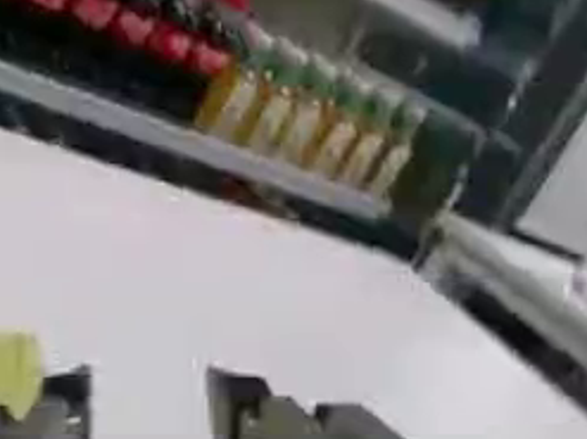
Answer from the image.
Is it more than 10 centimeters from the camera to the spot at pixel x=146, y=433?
yes
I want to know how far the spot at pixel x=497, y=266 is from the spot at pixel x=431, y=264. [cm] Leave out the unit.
12
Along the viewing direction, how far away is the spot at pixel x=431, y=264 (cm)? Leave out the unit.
144
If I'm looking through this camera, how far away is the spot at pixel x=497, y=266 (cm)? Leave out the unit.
135
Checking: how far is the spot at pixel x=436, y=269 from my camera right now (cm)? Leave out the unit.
143
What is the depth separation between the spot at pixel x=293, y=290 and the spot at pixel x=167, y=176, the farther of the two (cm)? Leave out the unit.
84
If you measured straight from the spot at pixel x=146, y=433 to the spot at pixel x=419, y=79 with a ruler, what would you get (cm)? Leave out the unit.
135
